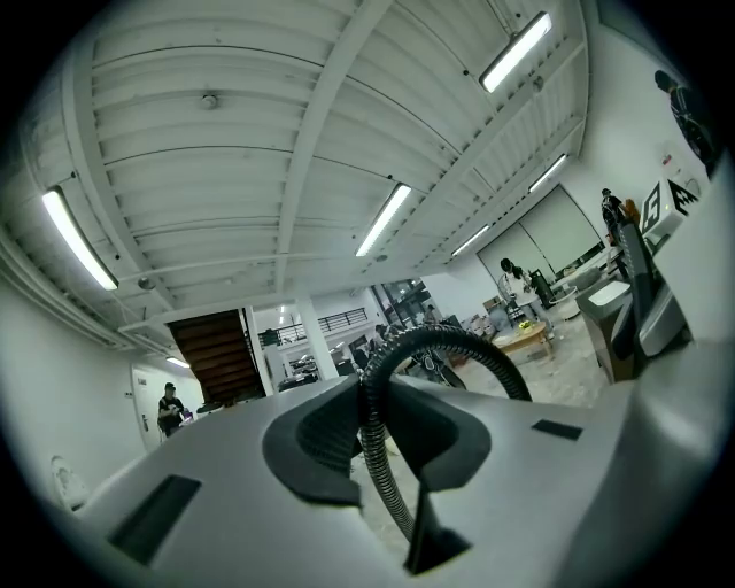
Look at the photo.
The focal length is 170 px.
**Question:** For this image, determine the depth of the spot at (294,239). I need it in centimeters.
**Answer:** 203.5

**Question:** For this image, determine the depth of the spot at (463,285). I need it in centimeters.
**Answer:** 553.9

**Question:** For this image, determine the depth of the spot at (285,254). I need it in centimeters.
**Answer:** 190.5

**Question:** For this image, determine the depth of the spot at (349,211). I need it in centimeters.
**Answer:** 202.6

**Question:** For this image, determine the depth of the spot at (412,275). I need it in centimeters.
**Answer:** 480.3

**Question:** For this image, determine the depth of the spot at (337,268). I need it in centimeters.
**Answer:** 311.4

